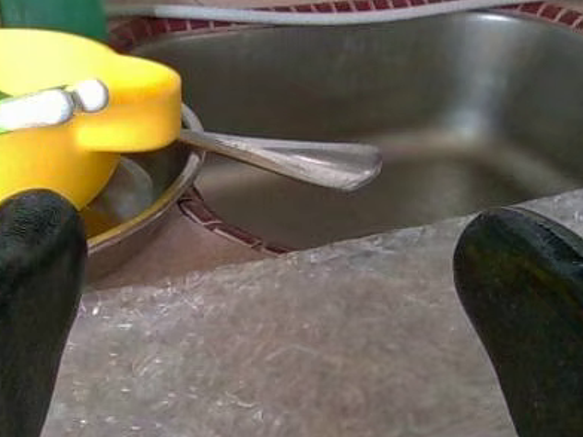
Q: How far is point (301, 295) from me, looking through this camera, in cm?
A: About 17.6 centimeters from the camera.
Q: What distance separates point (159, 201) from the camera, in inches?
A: Estimated at 7.6 inches.
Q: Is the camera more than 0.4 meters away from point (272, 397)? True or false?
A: false
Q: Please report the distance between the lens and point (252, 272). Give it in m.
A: That's 0.182 meters.
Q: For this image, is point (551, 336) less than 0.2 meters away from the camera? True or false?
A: true
